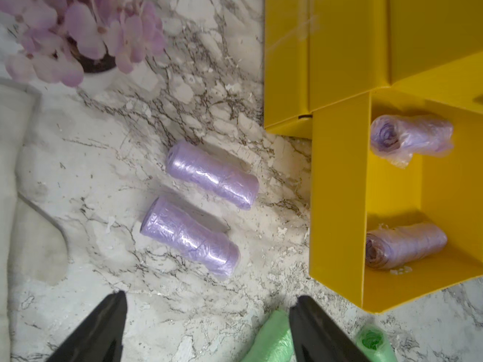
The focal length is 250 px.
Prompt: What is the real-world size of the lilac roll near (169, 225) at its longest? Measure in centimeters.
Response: 10.2 centimeters

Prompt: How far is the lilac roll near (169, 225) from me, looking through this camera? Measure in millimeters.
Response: 226 millimeters

